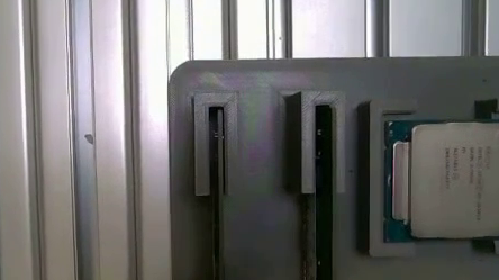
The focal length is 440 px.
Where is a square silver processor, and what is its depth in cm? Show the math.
Position in the image: (463, 198)
Endpoints: (463, 123), (463, 237)
Apparent size = 237 - 123 = 114 px
Physical size ~ 4.2 cm
Depth = focal length * physical size / apparent size = 440 * 4.2 / 114 = 16.2 cm
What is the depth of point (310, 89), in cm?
17.0
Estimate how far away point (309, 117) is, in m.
0.15
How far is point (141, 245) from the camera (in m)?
0.18
